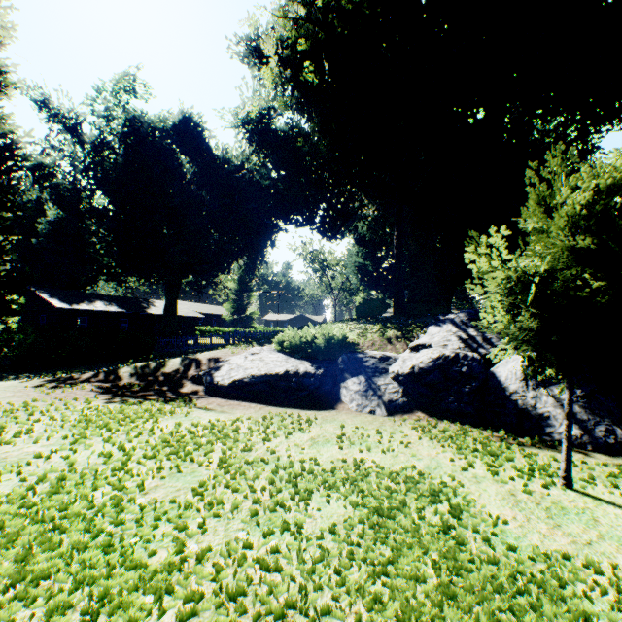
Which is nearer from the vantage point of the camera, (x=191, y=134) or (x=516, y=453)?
(x=516, y=453)

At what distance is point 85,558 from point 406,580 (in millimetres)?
2842

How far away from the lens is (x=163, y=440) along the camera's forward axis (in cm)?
549

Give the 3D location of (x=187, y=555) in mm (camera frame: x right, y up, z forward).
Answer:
(-1136, -2241, 2852)

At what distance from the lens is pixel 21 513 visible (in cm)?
327

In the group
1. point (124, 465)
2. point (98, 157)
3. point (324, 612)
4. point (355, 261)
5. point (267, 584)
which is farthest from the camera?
point (355, 261)

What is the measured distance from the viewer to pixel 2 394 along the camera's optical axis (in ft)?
26.5

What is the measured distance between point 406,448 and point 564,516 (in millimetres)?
2391

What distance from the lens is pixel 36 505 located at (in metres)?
3.42

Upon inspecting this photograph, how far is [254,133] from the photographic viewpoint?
89.5 ft

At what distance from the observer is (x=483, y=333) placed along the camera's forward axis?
9.22m

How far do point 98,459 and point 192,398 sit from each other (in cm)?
389

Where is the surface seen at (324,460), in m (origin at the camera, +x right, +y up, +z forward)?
(0.22, -2.47, 5.15)

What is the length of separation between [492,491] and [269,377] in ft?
19.2

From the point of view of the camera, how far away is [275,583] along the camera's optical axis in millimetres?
2598

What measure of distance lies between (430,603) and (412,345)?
7.71 metres

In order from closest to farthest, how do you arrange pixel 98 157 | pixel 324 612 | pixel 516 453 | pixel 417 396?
pixel 324 612 < pixel 516 453 < pixel 417 396 < pixel 98 157

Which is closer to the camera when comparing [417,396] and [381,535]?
[381,535]

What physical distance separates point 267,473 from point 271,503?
2.54ft

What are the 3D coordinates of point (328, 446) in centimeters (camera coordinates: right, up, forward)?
(33, -250, 574)

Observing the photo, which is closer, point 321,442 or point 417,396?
point 321,442

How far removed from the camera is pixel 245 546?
3.04 m

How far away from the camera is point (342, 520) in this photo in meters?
3.57
